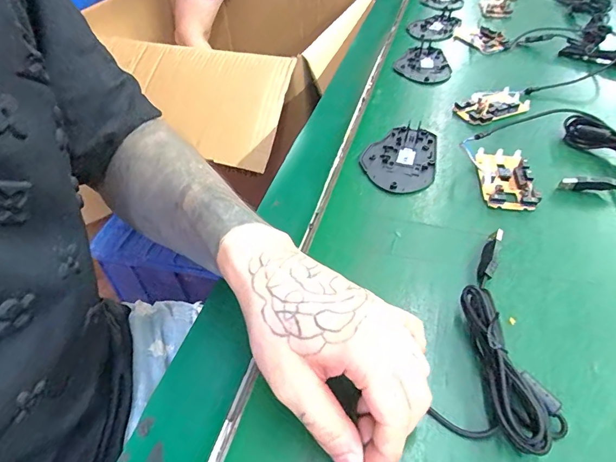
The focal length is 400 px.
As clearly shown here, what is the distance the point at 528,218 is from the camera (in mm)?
356

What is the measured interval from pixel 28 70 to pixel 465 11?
2.378ft

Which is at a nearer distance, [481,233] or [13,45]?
[13,45]

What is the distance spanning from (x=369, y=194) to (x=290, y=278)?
7.48 inches

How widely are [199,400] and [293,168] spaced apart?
1.032ft

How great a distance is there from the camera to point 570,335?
0.919ft

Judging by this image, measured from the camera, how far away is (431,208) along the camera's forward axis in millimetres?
369

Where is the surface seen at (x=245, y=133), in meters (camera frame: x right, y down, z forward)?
(-0.100, -0.157, 0.648)

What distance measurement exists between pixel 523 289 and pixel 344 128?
0.276 metres

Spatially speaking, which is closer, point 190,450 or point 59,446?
point 190,450

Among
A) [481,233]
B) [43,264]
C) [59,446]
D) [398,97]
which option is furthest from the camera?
[398,97]

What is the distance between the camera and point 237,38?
3.310ft

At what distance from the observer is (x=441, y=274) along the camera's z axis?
317mm

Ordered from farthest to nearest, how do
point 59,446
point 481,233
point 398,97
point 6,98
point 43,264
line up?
point 398,97 → point 481,233 → point 59,446 → point 43,264 → point 6,98

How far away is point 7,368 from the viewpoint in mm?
213

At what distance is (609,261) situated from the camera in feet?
1.058

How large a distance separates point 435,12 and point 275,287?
2.340 feet

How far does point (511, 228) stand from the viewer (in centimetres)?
34.7

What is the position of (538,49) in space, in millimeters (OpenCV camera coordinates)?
(340, -268, 594)

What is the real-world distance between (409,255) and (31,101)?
0.909ft

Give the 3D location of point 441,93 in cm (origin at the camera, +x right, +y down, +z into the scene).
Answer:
(17.3, -17.8, 52.3)

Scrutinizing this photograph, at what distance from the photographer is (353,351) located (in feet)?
0.637

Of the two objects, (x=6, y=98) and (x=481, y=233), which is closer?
(x=6, y=98)
